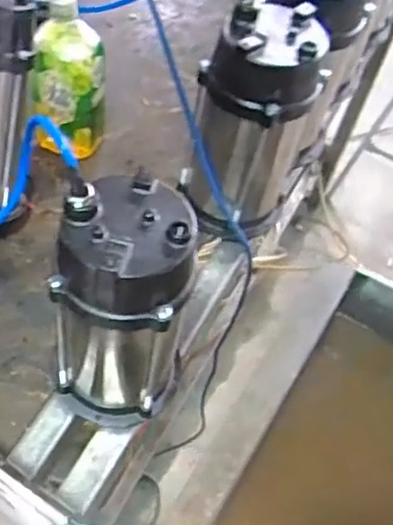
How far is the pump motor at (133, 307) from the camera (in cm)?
61.8
